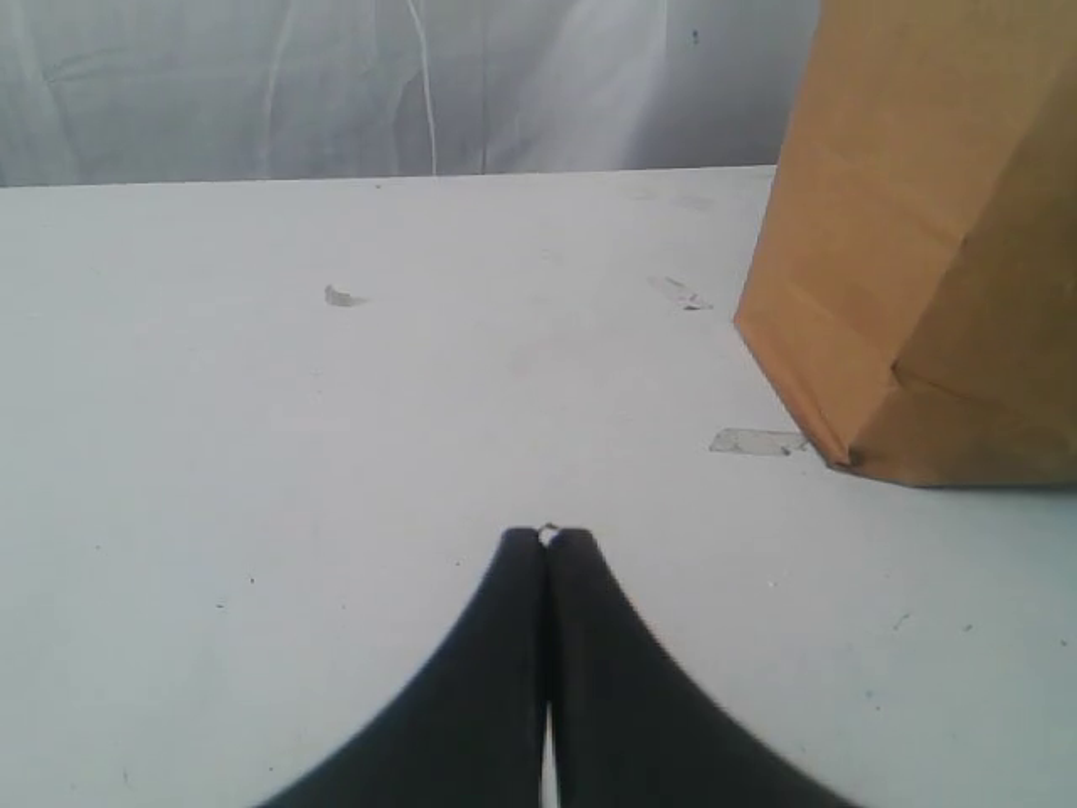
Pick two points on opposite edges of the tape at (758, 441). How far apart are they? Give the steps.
Real size ≈ 4.9 cm
Opposite edges: (714, 441), (810, 444)
Size in the image = √((810 - 714)² + (444 - 441)²) = 96 px
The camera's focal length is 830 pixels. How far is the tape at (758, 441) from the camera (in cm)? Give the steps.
Depth = focal length · real size / size in the image = 830 · 4.9 / 96 = 42.4 cm
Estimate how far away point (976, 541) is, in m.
0.372
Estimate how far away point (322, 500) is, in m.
0.367
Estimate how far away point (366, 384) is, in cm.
44.6
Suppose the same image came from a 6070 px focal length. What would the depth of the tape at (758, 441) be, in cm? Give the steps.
Depth = focal length · real size / size in the image = 6070 · 4.9 / 96 = 309.8 cm
